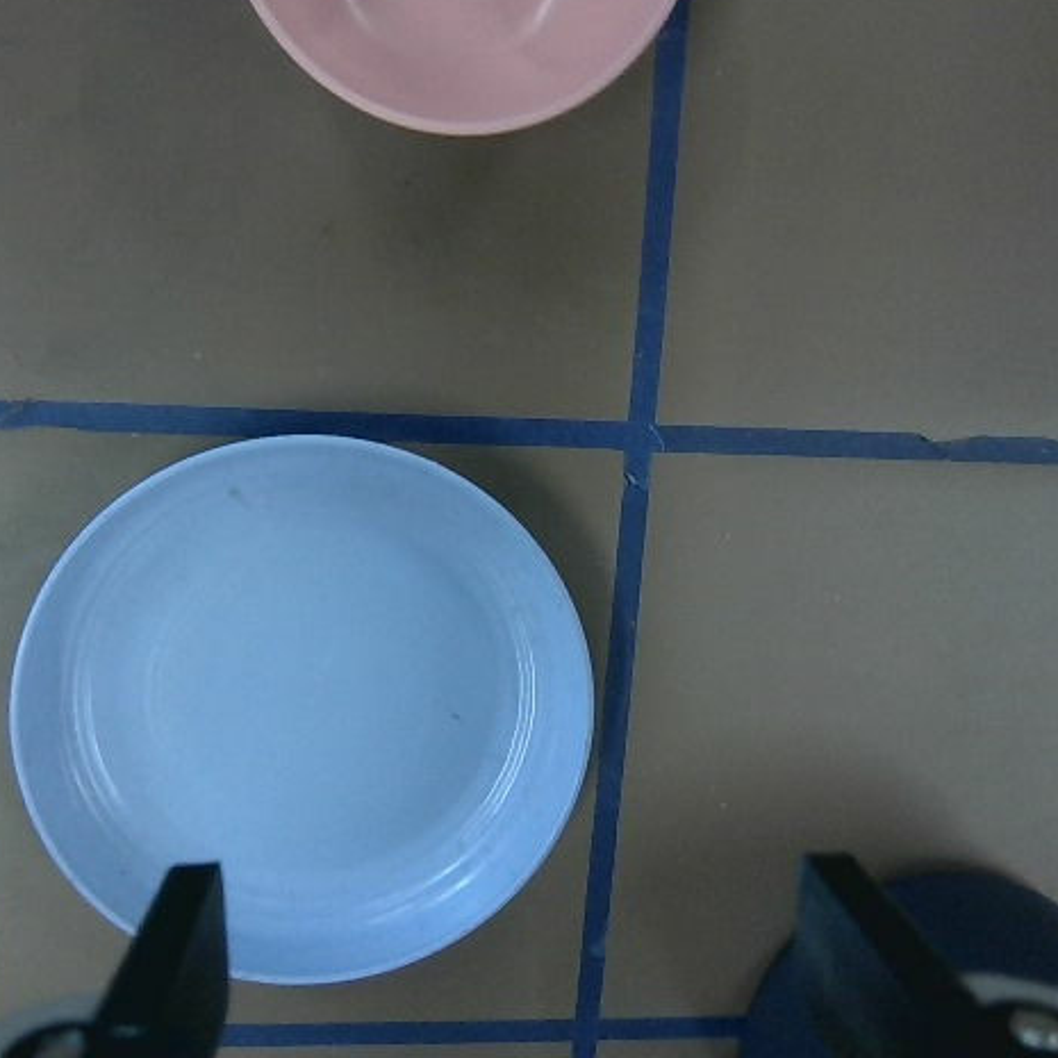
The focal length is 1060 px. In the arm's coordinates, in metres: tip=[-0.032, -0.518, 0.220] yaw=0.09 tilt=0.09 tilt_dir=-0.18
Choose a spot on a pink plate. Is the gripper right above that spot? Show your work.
Pink plate: at (431, 46)
Where the gripper would land: (411, 590)
Gap right in the image ≈ 0.010 m
Gap up in the image ≈ 0.181 m
Image right, in the arm's axes = (cos(yaw), sin(yaw)) = (cos(0.09), sin(0.09)) = (0.996, 0.090)
Image up, in the arm's axes = (-sin(yaw), cos(yaw)) = (-0.090, 0.996)
Move = gap right × image right + gap up × image up = 0.010 × (0.996, 0.090) + 0.181 × (-0.090, 0.996) = (-0.006, 0.181) m
Target = tip + move = (-0.032, -0.518) + (-0.006, 0.181) = (-0.038, -0.337) m
Length of the move = √((-0.006)² + 0.181²) = 0.181 m
Lined up (within 0.02 m)? 0.181 ≥ 0.02, so no
